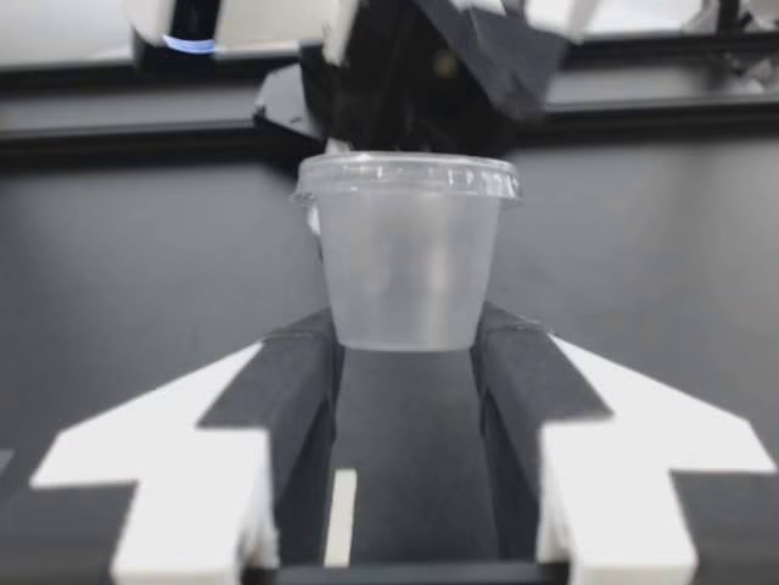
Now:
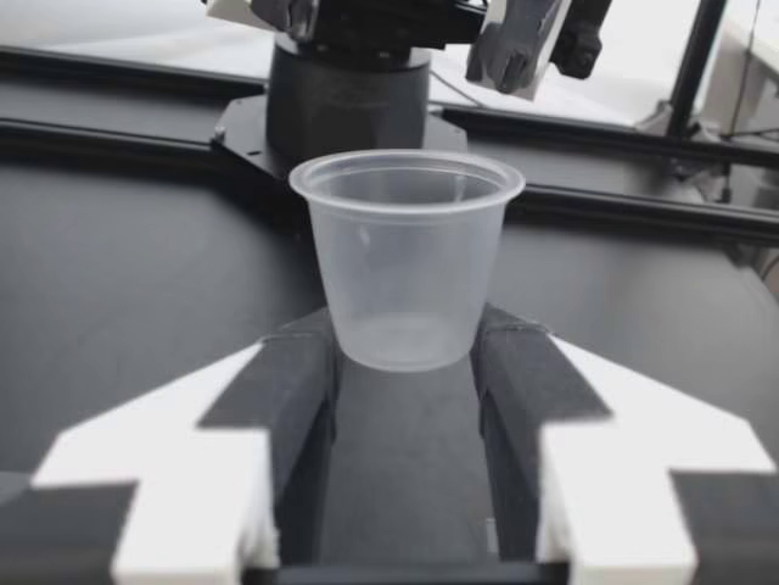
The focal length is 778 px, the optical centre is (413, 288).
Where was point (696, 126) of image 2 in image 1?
[748, 15]
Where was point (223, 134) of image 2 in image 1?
[264, 108]
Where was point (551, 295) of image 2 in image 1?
[614, 210]
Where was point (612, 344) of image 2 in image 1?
[684, 249]
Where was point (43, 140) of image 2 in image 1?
[96, 144]
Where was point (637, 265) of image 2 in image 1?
[700, 166]
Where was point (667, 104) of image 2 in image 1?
[712, 0]
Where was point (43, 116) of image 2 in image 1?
[93, 121]
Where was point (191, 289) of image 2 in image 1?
[254, 259]
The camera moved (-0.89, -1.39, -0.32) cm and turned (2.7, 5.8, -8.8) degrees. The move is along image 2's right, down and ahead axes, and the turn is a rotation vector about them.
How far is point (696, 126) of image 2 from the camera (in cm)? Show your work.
Match in image 1: (748, 15)
Lens distortion: small
Corrected for the turn = (748, 15) rotated by (-2.7, -5.8, 8.8) degrees = (687, 111)
Parallax in y = 111 − 126 = -15 px
Pixels from centre = 111 − 288 = -177 px
Depth = (focal length × move down − pixels from centre × move ahead) / parallax = (778 × (-1.39) − (-177) × (-0.32)) / (-15) = (-1081.42 − 56.64) / (-15) = -1138.06 / (-15) = 75.9 cm
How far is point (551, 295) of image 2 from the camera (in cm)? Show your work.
Match in image 1: (614, 210)
Lens distortion: small
Corrected for the turn = (614, 210) rotated by (-2.7, -5.8, 8.8) degrees = (538, 273)
Parallax in y = 273 − 295 = -22 px
Pixels from centre = 273 − 288 = -15 px
Depth = (focal length × move down − pixels from centre × move ahead) / parallax = (778 × (-1.39) − (-15) × (-0.32)) / (-22) = (-1081.42 − 4.8) / (-22) = -1086.22 / (-22) = 49.4 cm
